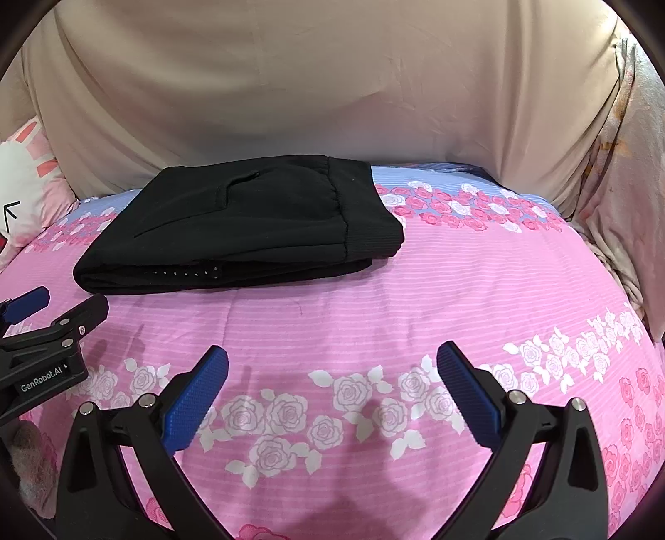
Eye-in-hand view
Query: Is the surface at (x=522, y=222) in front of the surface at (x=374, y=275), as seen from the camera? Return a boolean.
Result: False
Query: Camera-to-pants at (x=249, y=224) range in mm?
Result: Approx. 184 mm
